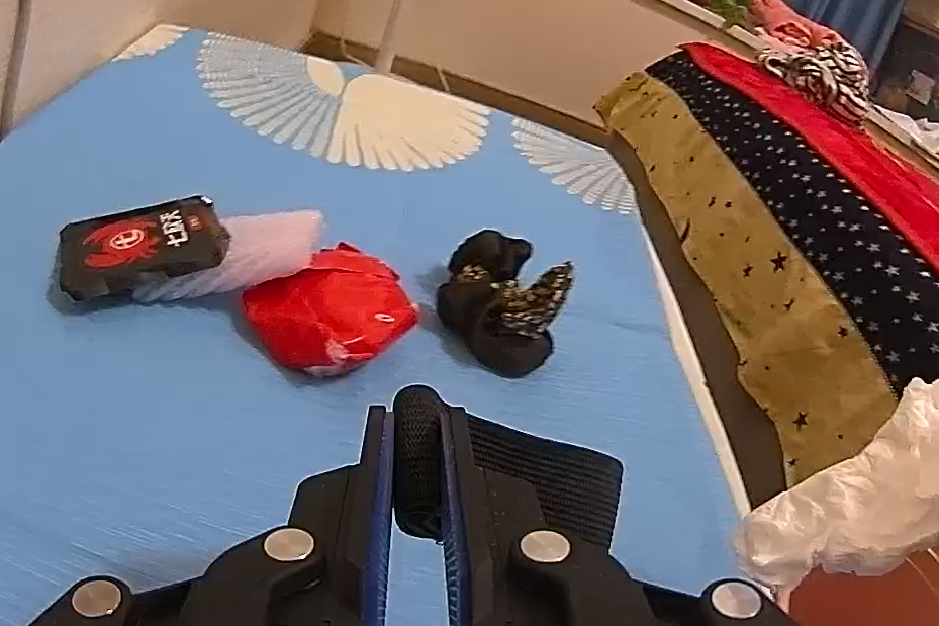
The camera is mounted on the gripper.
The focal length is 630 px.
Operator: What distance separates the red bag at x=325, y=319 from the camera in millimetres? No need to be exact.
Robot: 273 millimetres
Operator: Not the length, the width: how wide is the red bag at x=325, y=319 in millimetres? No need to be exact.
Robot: 73 millimetres
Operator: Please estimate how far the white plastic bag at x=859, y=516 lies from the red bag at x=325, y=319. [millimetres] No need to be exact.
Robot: 226 millimetres
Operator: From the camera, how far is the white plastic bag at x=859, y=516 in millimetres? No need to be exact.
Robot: 149 millimetres
